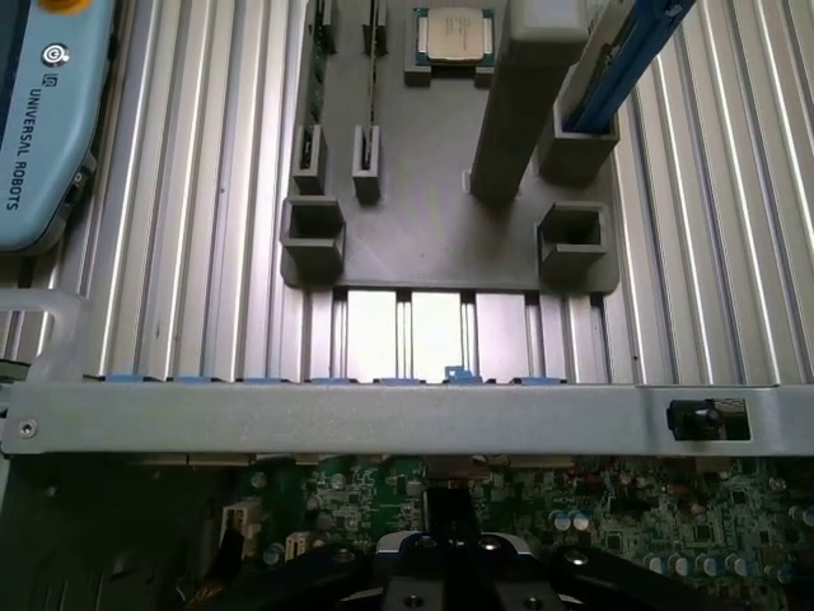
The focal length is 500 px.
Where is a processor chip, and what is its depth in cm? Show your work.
Position in the image: (455, 31)
Endpoints: (426, 35), (486, 35)
Size in the image = 486 − 426 = 60 px
True size ≈ 4.1 cm
Depth = focal length × true size / size in the image = 500 × 4.1 / 60 = 34.2 cm
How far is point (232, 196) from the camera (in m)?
0.33
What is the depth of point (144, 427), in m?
0.12
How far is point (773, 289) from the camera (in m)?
0.31
